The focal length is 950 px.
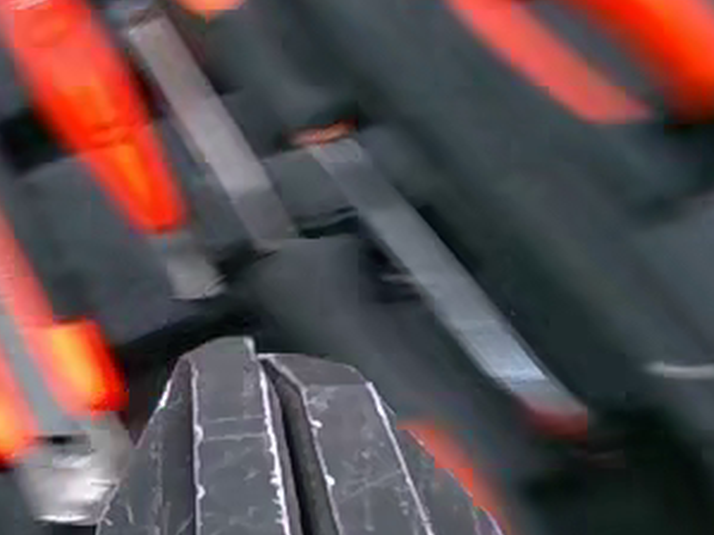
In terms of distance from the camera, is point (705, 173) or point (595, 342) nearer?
point (595, 342)

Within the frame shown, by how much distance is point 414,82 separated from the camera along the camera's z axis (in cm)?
22.8

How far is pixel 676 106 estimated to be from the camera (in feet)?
0.774

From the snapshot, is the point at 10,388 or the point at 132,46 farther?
the point at 132,46

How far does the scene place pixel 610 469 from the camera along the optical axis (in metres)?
0.188

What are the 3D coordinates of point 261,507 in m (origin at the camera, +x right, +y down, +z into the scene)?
(-0.007, 0.017, 0.066)

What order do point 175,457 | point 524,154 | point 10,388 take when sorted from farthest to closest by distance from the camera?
point 524,154, point 10,388, point 175,457

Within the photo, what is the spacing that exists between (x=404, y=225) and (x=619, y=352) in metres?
0.052

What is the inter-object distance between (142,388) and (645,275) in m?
0.104

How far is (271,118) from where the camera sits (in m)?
0.227

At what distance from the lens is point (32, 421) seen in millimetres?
181

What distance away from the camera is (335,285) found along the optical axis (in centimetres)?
20.1

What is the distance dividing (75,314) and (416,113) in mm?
88

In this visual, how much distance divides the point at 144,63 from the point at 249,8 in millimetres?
30

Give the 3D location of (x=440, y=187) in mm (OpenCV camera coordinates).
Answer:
(18, -17, 215)

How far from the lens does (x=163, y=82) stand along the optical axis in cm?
23.5

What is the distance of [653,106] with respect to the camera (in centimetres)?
23.6

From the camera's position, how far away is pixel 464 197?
0.212m

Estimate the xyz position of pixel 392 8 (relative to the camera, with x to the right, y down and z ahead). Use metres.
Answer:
(0.008, -0.063, 0.244)

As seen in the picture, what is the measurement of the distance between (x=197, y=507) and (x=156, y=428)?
0.52 inches

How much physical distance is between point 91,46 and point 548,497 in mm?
155

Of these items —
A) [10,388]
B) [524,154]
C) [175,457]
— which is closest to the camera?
[175,457]

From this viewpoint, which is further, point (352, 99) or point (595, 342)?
point (352, 99)
